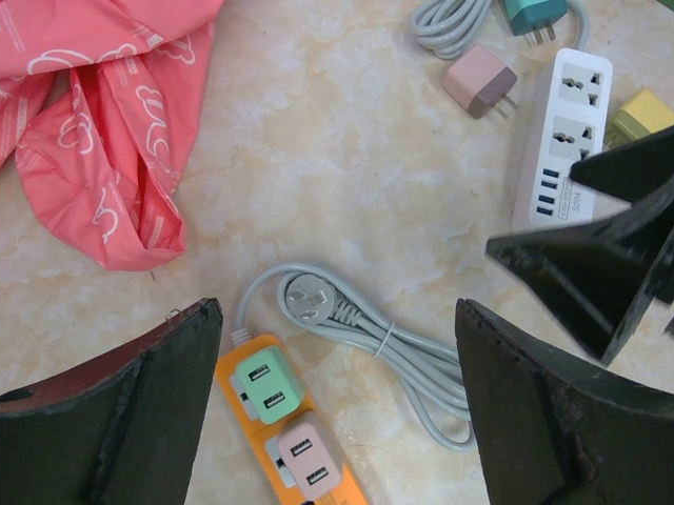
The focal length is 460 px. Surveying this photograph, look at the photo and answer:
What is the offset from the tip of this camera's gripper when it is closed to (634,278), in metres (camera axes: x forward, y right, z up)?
(0.028, 0.117, 0.009)

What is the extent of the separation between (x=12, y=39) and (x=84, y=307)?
188 mm

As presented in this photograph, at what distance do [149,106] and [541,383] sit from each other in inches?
13.01

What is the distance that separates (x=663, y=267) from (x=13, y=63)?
1.214 feet

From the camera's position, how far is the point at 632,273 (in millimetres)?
176

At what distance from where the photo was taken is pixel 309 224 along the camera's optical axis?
1.189 ft

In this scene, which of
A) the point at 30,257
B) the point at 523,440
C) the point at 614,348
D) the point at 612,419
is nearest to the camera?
the point at 612,419

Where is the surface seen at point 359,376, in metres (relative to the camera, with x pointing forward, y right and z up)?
(0.341, 0.017, -0.093)

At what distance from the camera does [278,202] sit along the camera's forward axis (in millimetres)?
365

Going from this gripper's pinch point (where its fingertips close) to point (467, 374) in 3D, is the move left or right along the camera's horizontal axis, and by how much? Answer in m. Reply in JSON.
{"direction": "right", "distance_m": 0.039}

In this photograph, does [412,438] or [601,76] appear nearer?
[412,438]

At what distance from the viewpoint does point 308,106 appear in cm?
38.3

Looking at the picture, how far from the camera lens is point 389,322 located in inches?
12.93

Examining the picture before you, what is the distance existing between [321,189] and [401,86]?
0.381 feet

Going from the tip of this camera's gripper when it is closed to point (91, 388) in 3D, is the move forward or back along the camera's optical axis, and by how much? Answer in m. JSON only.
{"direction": "back", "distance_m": 0.071}

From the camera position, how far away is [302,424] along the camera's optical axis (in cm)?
26.1

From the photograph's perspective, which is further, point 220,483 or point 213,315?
point 220,483

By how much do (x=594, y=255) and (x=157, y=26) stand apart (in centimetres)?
30.3

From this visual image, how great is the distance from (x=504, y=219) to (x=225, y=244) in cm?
22.5

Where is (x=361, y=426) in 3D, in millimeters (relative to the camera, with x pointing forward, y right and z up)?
(334, 18, -128)

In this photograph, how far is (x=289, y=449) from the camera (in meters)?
0.258

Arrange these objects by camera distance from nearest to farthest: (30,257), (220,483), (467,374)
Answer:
1. (467,374)
2. (220,483)
3. (30,257)

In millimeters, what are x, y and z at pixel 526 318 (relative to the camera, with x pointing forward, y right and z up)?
(354, 148, -51)

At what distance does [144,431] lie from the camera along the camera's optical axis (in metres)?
0.091

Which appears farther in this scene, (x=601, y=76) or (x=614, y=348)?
(x=601, y=76)

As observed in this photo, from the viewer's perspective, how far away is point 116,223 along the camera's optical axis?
0.910 feet

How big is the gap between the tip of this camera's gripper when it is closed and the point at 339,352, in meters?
0.202
